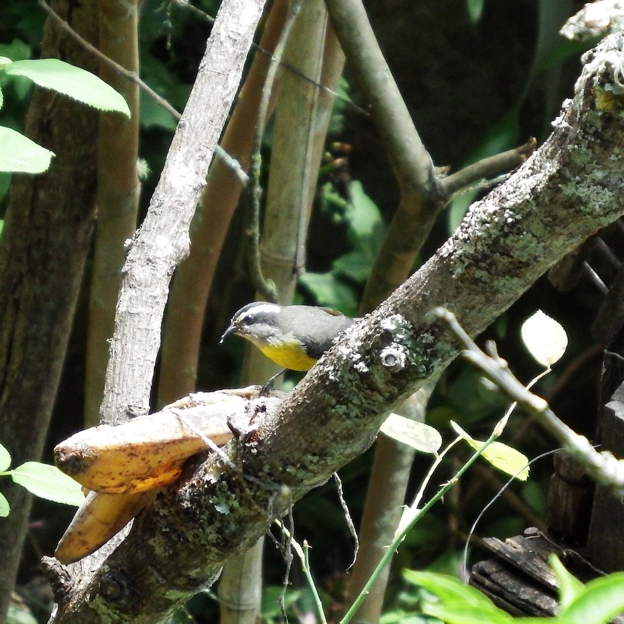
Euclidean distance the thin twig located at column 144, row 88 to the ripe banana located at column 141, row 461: 36.4 cm
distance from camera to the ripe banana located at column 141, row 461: 71.5 cm
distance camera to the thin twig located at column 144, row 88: 96.9 cm
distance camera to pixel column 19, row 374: 118.7 cm
